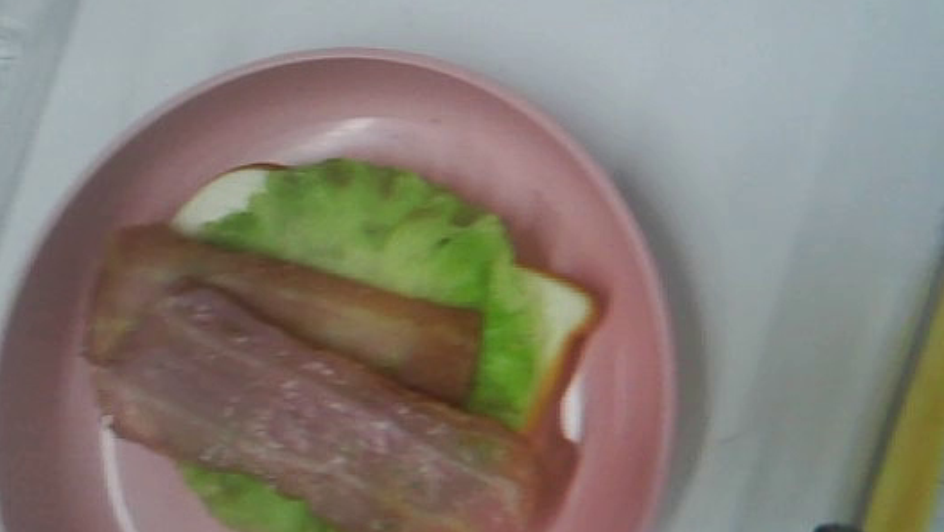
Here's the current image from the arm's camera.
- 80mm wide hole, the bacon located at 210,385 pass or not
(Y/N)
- Y
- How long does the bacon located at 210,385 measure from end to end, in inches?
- 5.3in
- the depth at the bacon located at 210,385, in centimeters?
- 26.2cm
